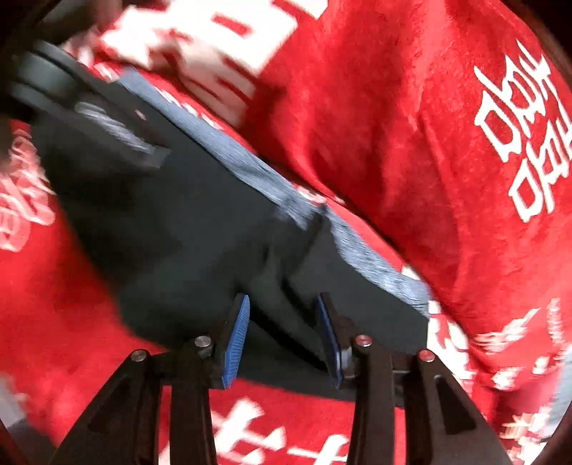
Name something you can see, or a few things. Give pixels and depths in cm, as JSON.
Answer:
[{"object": "waistband", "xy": [250, 172], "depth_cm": 22.0}]

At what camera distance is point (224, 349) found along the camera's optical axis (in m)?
0.073

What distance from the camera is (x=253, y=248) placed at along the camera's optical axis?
0.577 feet

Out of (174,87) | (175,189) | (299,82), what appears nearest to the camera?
(175,189)

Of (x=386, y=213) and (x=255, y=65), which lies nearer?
(x=255, y=65)

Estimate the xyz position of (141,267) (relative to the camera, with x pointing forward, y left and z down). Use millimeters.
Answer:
(130, 97, 16)

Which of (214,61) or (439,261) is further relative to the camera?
(439,261)

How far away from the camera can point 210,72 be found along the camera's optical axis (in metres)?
0.203

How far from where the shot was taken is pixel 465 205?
0.653 feet

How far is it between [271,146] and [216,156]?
0.092 m

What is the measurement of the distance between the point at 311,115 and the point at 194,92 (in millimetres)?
180

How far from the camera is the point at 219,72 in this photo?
0.200 metres

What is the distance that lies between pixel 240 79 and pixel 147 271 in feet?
0.756

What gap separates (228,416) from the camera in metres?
0.134

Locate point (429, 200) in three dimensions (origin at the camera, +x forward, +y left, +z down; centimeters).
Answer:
(22.0, -17.9, -5.2)

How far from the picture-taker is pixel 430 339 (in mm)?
287

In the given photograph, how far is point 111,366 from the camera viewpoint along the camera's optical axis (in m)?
0.117

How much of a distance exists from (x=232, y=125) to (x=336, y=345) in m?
0.307
